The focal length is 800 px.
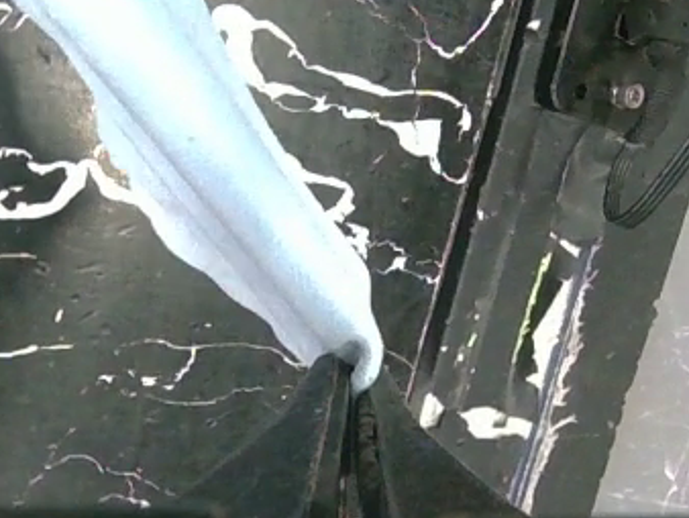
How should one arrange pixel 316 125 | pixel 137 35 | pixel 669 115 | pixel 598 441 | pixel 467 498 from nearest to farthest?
pixel 467 498 → pixel 137 35 → pixel 316 125 → pixel 669 115 → pixel 598 441

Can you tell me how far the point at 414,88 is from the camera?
27.7 centimetres

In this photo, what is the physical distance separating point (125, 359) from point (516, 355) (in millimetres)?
167

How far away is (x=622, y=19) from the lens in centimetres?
30.4

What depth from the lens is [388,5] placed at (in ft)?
0.867

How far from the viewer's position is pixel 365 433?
0.104m

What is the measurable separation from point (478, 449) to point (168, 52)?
258mm

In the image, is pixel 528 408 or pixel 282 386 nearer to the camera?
pixel 282 386

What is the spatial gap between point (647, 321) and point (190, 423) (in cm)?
22.0

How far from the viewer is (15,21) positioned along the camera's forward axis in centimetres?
21.1

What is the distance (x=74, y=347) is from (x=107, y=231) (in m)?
0.037

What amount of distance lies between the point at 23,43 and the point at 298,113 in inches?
3.32

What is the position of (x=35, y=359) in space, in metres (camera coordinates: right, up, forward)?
(-0.091, -0.030, 0.236)

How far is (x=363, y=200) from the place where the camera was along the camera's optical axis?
278 mm

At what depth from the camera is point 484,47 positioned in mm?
287

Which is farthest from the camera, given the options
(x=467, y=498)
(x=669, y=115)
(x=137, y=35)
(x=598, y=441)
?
(x=598, y=441)

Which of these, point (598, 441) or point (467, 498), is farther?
point (598, 441)

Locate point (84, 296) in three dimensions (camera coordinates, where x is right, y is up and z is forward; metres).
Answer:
(-0.077, -0.011, 0.239)

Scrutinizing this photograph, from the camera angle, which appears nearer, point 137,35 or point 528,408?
point 137,35

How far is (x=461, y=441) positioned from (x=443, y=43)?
16.2 cm

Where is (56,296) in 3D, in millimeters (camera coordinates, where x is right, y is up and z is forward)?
(-84, -11, 234)

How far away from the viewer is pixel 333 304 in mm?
141

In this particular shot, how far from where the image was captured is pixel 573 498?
37.6cm
